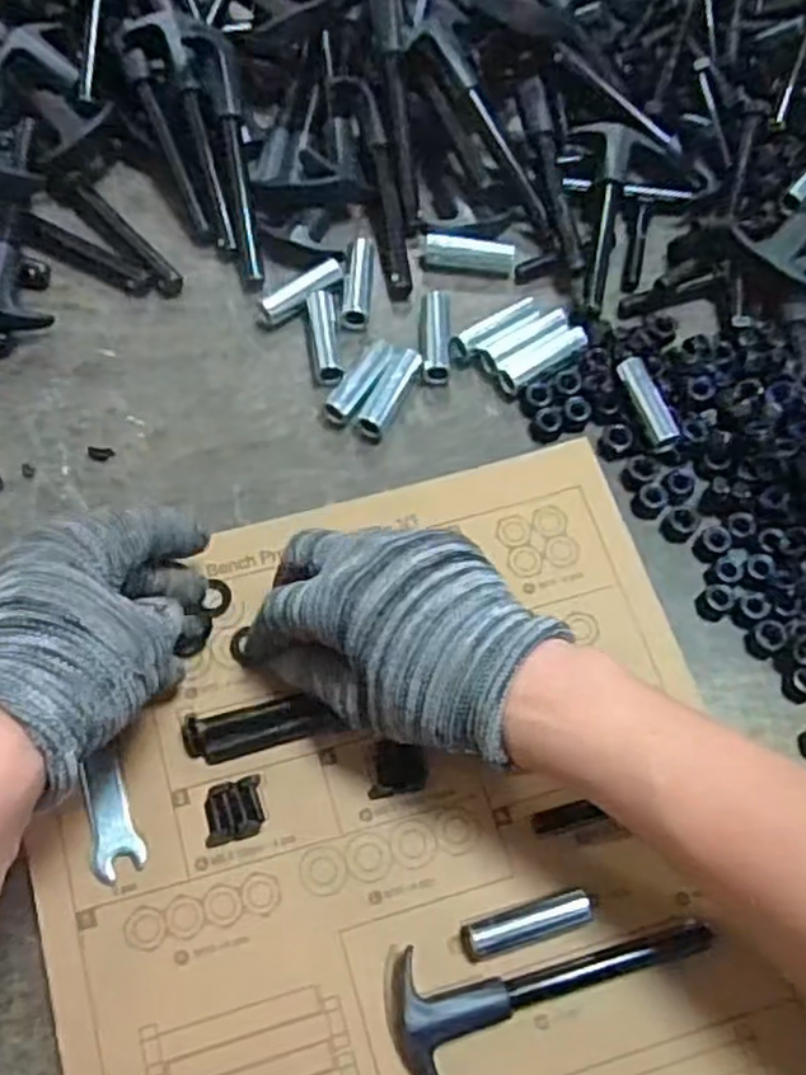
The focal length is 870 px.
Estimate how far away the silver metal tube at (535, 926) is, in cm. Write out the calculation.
Opposite edges: (461, 947), (594, 900)
Physical size ≈ 5.8 cm
Apparent size = √((594 - 461)² + (947 - 900)²) = 141 px
Distance = focal length · physical size / apparent size = 870 · 5.8 / 141 = 35.8 cm
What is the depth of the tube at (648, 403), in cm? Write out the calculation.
Opposite edges: (626, 357), (670, 449)
Physical size ≈ 5.2 cm
Apparent size = √((670 - 626)² + (449 - 357)²) = 102 px
Distance = focal length · physical size / apparent size = 870 · 5.2 / 102 = 44.4 cm
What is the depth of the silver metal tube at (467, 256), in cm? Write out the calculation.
Opposite edges: (419, 251), (516, 263)
Physical size ≈ 5.5 cm
Apparent size = √((516 - 419)² + (263 - 251)²) = 98 px
Distance = focal length · physical size / apparent size = 870 · 5.5 / 98 = 48.8 cm
